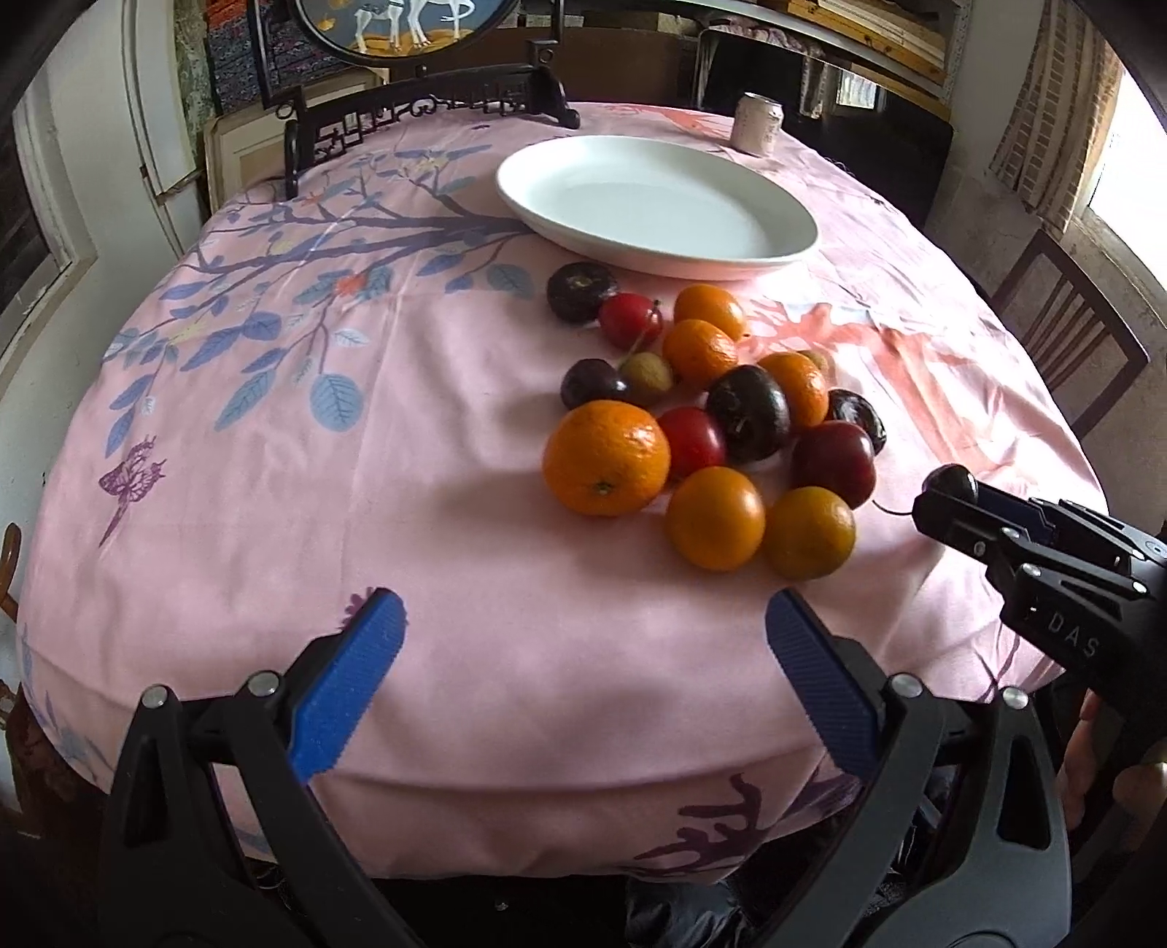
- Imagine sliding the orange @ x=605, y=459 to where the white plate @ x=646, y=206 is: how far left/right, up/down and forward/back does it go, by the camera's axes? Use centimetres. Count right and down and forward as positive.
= [4.4, -20.8, 17.3]
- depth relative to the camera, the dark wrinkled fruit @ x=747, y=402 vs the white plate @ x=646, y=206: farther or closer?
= closer
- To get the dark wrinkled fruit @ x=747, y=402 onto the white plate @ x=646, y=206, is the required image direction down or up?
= up
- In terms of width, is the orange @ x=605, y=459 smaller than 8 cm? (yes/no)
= Yes
